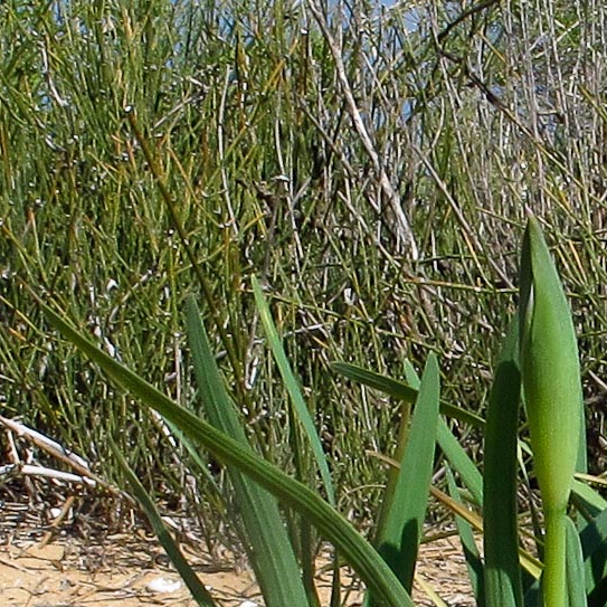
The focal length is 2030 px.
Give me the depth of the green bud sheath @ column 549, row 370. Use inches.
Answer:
approx. 27.8 in
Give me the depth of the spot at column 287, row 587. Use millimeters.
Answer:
approx. 773 mm
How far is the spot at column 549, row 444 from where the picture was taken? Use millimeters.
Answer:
approx. 723 mm
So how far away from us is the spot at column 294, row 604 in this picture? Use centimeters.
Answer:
approx. 77.5 cm
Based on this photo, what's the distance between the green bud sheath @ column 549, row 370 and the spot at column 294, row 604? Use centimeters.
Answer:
approx. 14.4 cm
